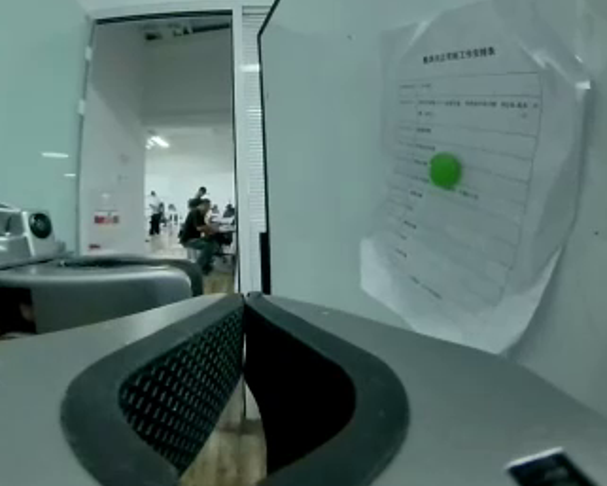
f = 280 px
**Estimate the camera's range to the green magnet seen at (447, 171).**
The depth of the green magnet seen at (447, 171) is 23.4 cm.

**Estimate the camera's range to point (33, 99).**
The depth of point (33, 99) is 75.7 cm.

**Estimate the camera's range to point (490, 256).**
The depth of point (490, 256) is 21.2 cm.

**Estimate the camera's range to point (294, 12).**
The depth of point (294, 12) is 43.1 cm.

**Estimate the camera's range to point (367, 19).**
The depth of point (367, 19) is 27.2 cm.

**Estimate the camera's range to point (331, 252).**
The depth of point (331, 252) is 44.1 cm.

